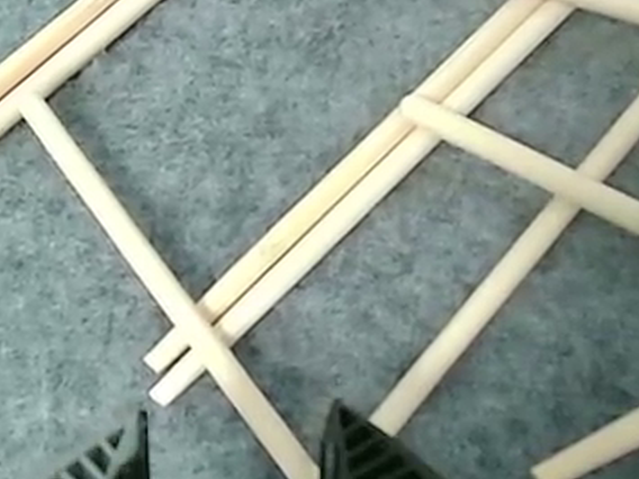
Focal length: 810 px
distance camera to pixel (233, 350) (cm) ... 16.4
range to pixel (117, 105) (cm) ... 18.1
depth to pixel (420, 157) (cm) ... 17.4
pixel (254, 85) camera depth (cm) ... 18.1
